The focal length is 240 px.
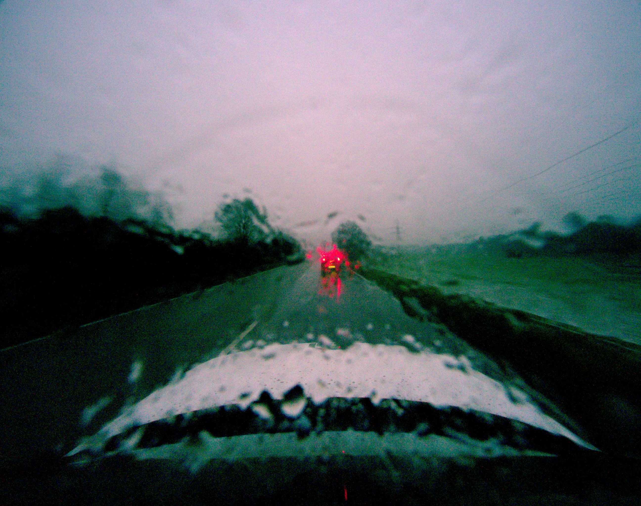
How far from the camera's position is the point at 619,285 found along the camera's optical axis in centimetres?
2672

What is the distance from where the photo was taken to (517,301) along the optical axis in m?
19.9

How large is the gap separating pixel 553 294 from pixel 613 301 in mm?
3890

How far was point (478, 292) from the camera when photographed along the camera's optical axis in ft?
80.9

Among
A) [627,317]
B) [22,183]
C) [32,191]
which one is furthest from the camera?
[627,317]

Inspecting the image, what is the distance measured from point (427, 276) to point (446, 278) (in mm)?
4385

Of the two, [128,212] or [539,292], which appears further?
[539,292]

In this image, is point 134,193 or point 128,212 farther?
point 128,212

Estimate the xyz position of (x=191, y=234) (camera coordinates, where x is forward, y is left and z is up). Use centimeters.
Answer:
(2084, 1163, 147)

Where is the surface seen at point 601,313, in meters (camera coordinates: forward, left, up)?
(15.84, -18.27, -4.02)

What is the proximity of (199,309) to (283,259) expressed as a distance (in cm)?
3331

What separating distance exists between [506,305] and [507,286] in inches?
445

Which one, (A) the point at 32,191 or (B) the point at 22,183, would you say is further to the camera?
(A) the point at 32,191

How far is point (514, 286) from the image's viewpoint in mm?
27822

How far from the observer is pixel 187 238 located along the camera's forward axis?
2098 centimetres

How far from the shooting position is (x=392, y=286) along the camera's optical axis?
10.1m

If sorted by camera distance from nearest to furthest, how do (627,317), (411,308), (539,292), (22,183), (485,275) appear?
(411,308)
(22,183)
(627,317)
(539,292)
(485,275)

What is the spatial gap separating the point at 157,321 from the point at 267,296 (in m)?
3.60

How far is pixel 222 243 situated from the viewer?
27609 mm

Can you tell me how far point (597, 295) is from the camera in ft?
70.1

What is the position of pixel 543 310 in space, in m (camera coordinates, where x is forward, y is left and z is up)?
(17.00, -15.50, -4.10)

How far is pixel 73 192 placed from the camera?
11.6 m

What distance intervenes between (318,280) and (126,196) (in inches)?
513
